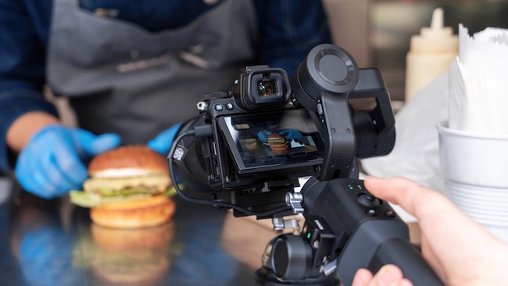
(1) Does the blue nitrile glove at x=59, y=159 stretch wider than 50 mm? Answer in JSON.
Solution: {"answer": true}
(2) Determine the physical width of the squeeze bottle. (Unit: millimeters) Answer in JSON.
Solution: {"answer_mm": 58}
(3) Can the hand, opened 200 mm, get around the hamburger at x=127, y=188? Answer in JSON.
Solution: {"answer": true}
